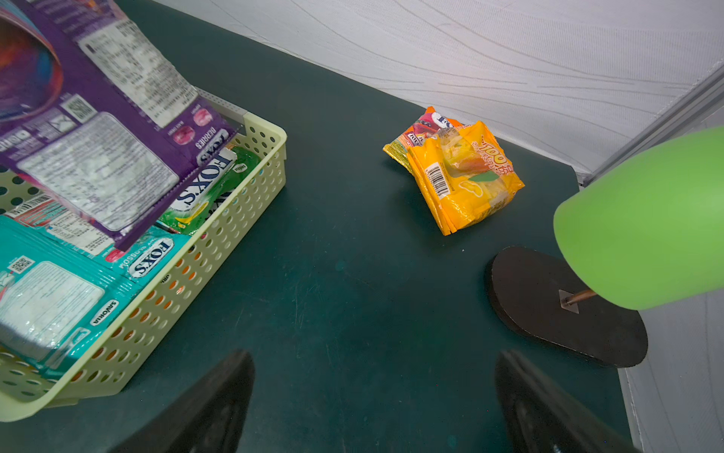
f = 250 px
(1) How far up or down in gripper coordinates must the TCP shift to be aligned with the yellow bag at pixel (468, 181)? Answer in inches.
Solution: down by 1.2 inches
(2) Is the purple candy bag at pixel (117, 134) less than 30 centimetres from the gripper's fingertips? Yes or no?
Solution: yes
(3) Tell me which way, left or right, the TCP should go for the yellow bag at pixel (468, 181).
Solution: right
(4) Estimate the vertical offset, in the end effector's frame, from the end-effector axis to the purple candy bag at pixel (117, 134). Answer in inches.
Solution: up by 2.2 inches
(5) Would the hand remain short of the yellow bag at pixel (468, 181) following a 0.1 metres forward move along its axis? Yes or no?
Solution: yes
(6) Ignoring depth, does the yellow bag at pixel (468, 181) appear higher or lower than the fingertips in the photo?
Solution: higher
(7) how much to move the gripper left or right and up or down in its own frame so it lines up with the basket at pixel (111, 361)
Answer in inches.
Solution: left by 8.2 inches, down by 3.8 inches
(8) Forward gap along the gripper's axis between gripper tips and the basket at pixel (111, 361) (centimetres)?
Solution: about 7.1 centimetres
